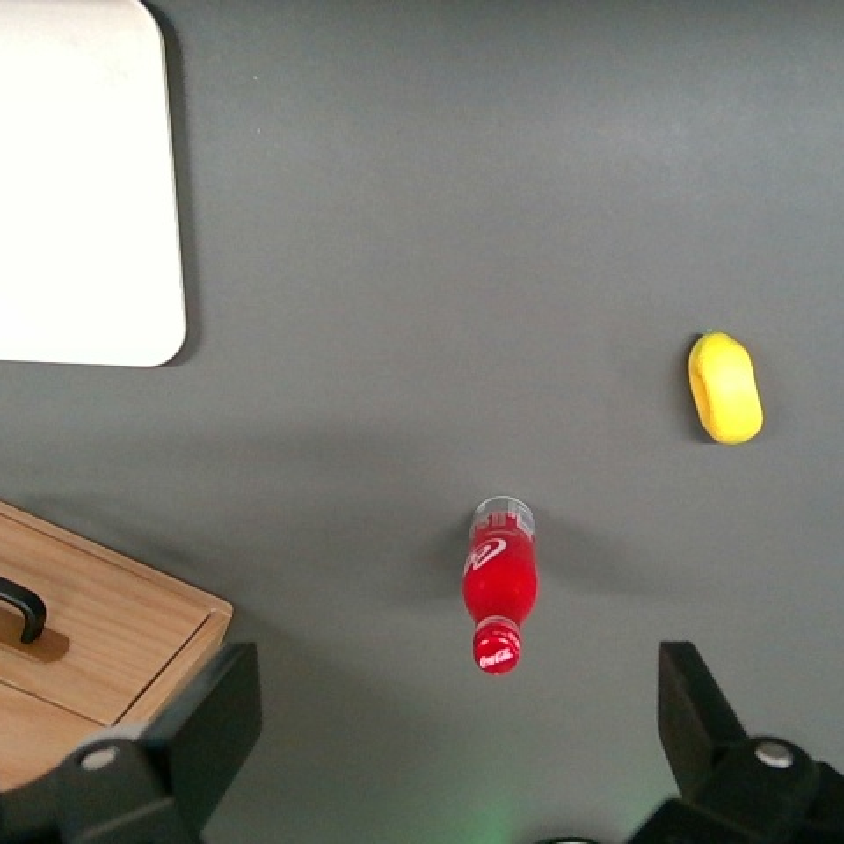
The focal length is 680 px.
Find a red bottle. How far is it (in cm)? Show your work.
Position in the image: (498, 575)
Opposite edges: (463, 585), (537, 585)
Span in pixels = 537 - 463 = 74 px
Actual span ~ 5.1 cm
Distance from the camera = focal length * actual span / span in pixels = 680 * 5.1 / 74 = 46.9 cm
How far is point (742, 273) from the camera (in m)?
0.516
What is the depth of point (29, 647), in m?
0.462
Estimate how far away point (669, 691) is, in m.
0.133
